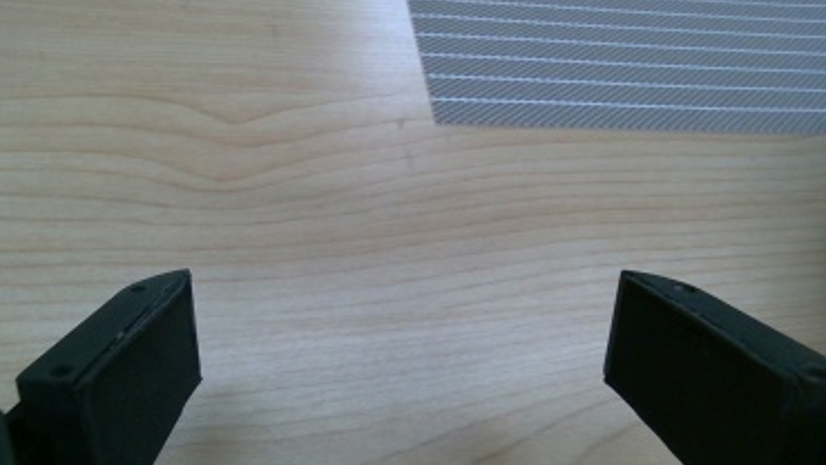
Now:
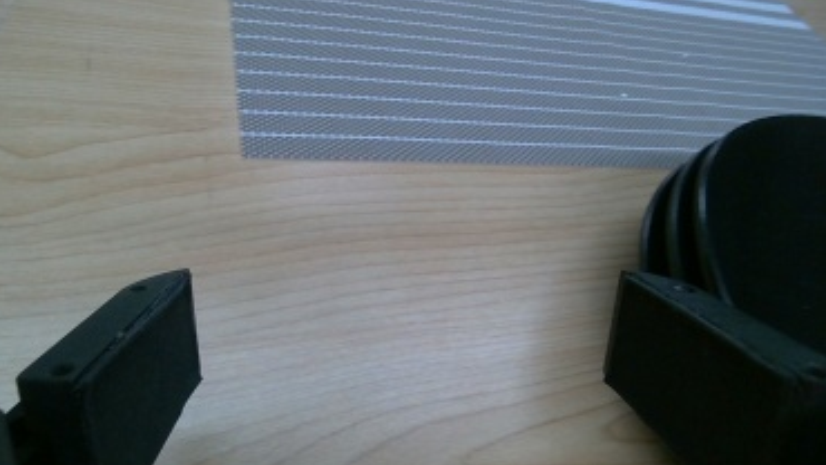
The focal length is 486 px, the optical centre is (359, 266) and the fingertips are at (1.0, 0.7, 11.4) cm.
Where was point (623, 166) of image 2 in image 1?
out of view
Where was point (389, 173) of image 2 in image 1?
[588, 141]
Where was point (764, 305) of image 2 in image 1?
out of view
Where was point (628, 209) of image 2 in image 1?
out of view
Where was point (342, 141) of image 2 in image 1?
[535, 107]
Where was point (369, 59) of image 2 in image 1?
[551, 19]
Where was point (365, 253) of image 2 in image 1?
[575, 226]
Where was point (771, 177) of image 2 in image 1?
out of view
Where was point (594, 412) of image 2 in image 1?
out of view
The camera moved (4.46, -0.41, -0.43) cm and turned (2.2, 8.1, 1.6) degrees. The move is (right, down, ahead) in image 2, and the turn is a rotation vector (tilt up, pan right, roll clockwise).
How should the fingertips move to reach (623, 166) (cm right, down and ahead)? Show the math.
In image 1: out of view, so can't triangulate
Estimated depth ~ 22.9 cm
Right of the camera ~ 12.6 cm
Down from the camera ~ -4.7 cm
Offset = (right, down, depth) - fingertips = (12.6, -4.7, 22.9) - (1.0, 0.7, 11.4) = (11.6, -5.4, 11.5) cm
Between the fingers? no
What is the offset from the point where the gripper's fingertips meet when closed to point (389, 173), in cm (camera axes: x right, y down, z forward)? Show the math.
In image 1: (588, 141)
Lens distortion: small
Without the rotation = (588, 141) rotated by (-2.2, -8.1, -1.6) degrees = (504, 162)
Disparity in x = 504 - 389 = 115 px
Pixels from centre = 504 - 359 = 145 px
Depth = (focal length * move right - pixels from centre * move ahead) / disparity = (486 * 4.46 - 145 * (-0.43)) / 115 = (2167.56 - (-62.35)) / 115 = 2229.91 / 115 = 19.4 cm
Right of the camera = (x - centre x) * depth / focal length = (389 - 359) * 19.4 / 486 = 1.2 cm
Down from the camera = (y - centre y) * depth / focal length = (173 - 266) * 19.4 / 486 = -3.7 cm
Offset = (right, down, depth) - fingertips = (1.2, -3.7, 19.4) - (1.0, 0.7, 11.4) = (0.2, -4.4, 8.0) cm
Between the fingers? no
